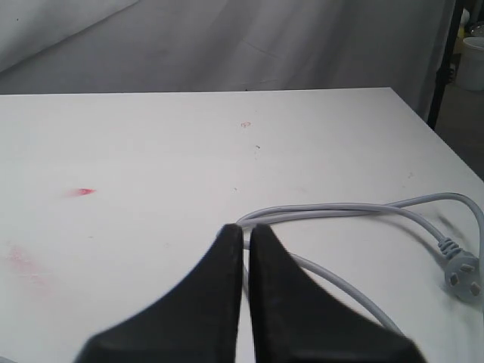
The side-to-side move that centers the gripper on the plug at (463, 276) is 18cm right.
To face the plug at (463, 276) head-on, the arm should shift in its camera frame down.
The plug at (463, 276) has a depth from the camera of 31cm.
